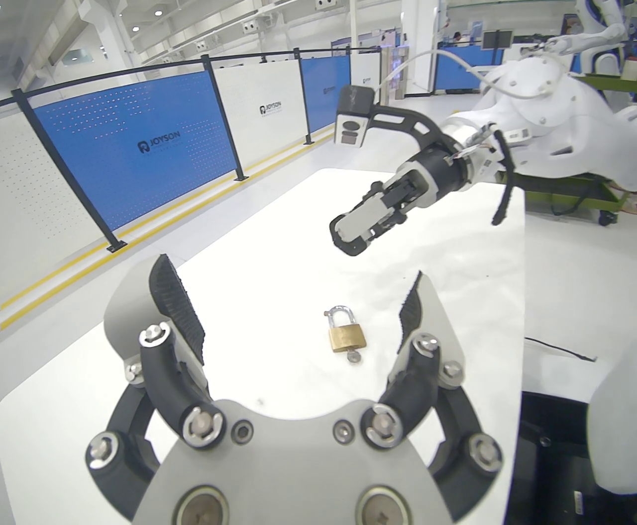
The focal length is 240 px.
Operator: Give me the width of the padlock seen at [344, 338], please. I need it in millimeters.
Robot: ~42 millimeters
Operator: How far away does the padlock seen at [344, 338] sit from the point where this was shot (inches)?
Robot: ~12.5 inches
